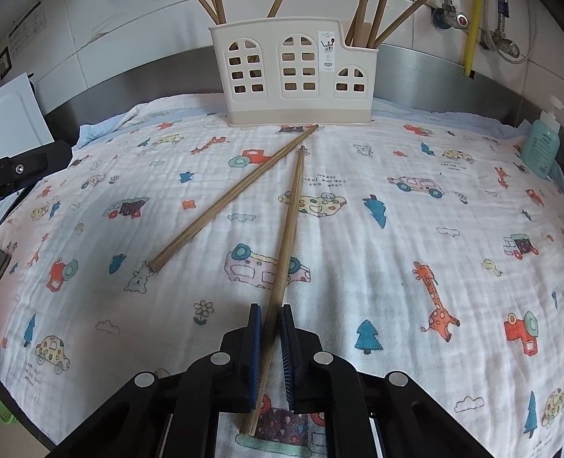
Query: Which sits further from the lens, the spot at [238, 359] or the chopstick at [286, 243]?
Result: chopstick at [286, 243]
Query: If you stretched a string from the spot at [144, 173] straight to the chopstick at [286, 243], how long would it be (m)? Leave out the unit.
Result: 0.191
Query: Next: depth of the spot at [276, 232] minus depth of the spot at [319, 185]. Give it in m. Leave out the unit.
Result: -0.034
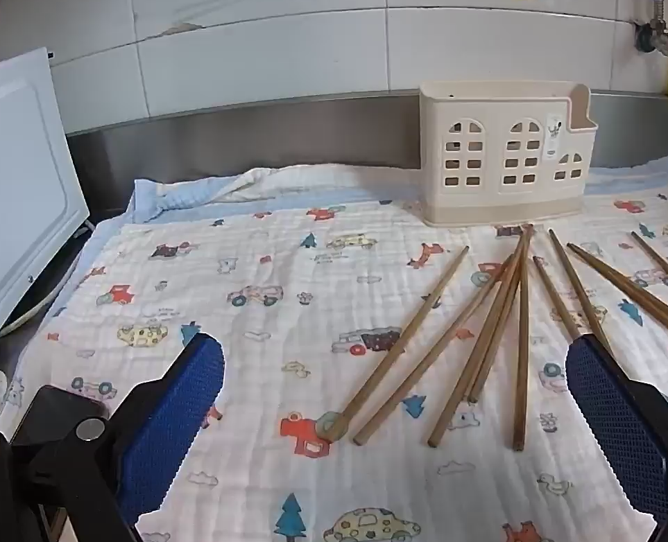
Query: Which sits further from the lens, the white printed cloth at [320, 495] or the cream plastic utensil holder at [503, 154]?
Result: cream plastic utensil holder
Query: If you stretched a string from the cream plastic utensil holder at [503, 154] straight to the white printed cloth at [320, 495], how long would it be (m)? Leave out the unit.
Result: 0.344
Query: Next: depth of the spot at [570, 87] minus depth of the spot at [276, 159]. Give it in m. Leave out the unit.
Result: -0.140
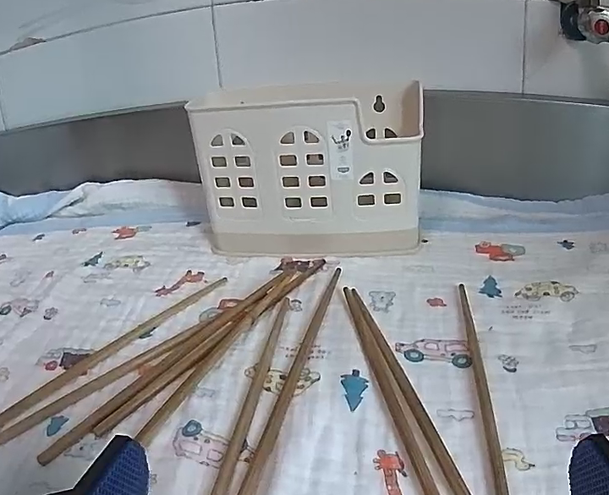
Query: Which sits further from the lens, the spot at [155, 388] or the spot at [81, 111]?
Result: spot at [81, 111]
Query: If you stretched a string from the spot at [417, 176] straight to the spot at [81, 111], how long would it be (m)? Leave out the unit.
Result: 0.434
